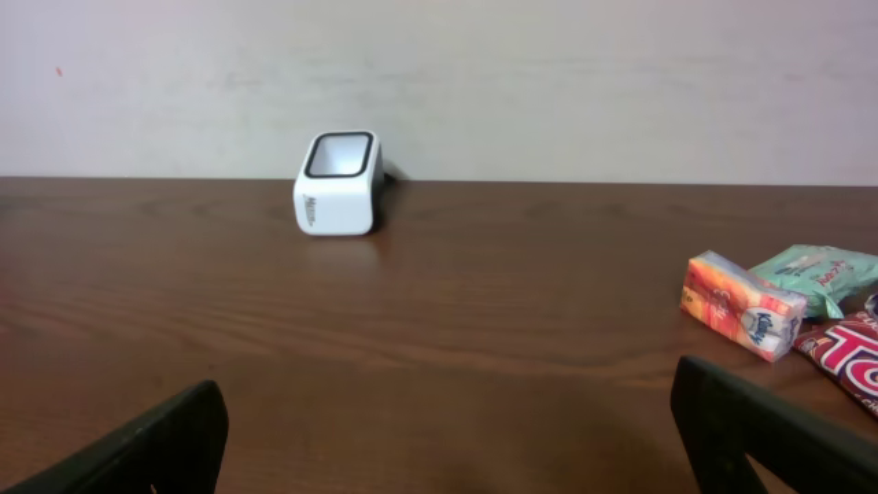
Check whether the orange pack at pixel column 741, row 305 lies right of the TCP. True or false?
True

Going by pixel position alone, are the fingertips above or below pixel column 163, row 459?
Above

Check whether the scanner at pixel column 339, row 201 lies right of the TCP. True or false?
False

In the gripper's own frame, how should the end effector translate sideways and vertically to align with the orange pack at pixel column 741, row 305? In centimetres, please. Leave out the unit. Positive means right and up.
[21.3, -9.5]

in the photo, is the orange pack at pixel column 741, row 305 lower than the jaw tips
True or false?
False

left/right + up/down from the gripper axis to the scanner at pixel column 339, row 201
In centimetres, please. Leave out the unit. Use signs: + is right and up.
[-10.2, -8.0]

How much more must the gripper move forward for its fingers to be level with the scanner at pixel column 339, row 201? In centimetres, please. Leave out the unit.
36.9

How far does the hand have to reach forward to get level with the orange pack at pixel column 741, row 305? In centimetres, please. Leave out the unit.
19.3

